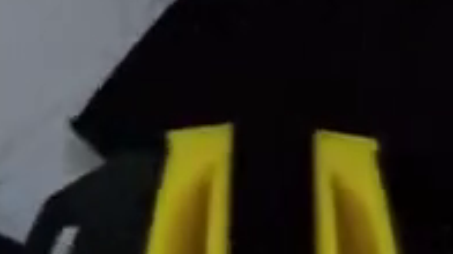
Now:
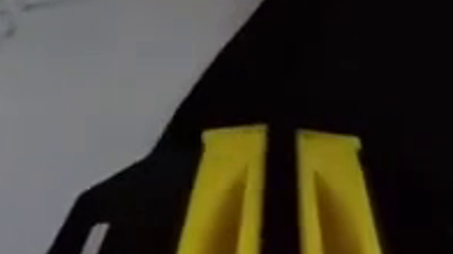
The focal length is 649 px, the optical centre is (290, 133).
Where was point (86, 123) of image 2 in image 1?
out of view
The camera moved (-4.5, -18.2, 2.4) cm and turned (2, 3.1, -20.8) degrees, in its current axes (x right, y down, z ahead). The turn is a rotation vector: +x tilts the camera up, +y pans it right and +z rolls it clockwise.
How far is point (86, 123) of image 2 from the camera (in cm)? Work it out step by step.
Same point in image 1: out of view, so can't triangulate
Depth ~ 17.2 cm
